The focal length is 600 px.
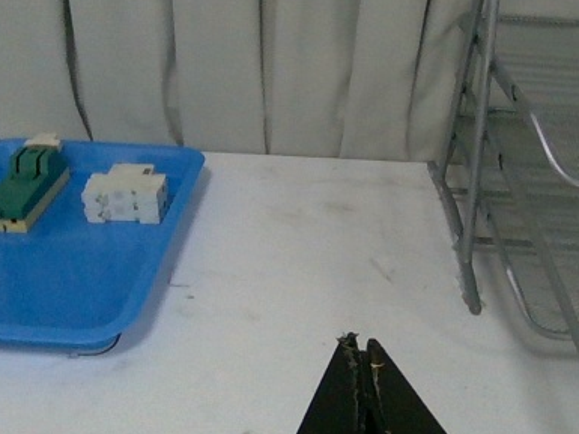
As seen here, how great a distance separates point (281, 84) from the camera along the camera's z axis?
689mm

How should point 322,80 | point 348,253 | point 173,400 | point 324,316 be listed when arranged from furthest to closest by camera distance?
point 322,80
point 348,253
point 324,316
point 173,400

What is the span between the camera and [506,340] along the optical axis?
1.587 ft

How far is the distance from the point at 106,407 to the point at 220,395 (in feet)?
0.26

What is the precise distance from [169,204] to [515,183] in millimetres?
350

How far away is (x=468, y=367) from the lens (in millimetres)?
458

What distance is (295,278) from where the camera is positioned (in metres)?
0.55

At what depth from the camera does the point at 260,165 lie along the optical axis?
74.0 centimetres

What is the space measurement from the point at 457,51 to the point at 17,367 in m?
0.53

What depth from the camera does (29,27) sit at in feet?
2.19

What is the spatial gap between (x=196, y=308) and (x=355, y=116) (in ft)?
1.04

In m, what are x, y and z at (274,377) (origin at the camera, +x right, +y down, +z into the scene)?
(-0.011, 0.120, 0.448)

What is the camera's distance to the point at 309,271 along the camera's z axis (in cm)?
55.9

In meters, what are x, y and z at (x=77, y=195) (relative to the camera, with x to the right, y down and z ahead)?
(-0.231, -0.023, 0.656)

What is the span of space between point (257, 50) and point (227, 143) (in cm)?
12.8

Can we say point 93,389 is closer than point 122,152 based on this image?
Yes

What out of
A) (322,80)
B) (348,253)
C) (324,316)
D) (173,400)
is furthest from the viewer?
(322,80)

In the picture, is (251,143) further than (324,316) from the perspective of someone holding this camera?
Yes

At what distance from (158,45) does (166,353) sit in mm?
363

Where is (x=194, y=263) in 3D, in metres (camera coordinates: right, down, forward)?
(-0.089, 0.044, 0.566)

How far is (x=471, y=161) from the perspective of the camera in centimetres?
54.0

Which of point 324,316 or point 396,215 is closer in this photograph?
point 324,316

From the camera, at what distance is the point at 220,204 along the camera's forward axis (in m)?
0.66
